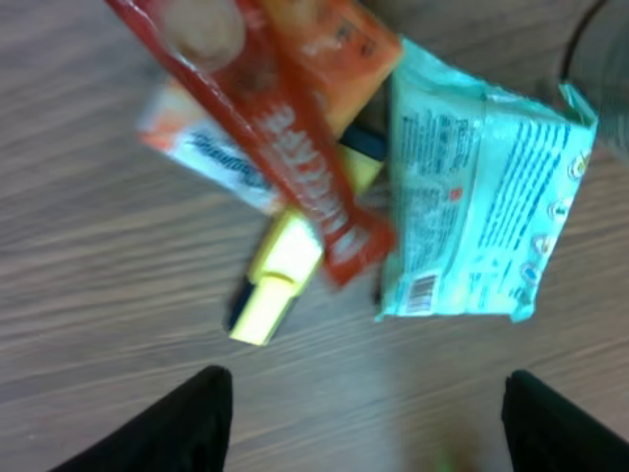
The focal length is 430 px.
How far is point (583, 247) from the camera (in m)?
0.216
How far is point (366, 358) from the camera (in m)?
0.241
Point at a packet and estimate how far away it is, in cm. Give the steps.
Pixel: (489, 155)
Edge pixels: (390, 178), (577, 187)
Apparent size = √((577 - 390)² + (187 - 178)²) = 187 px
Physical size ≈ 6.9 cm
Distance = focal length × physical size / apparent size = 430 × 6.9 / 187 = 15.9 cm
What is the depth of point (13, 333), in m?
0.199
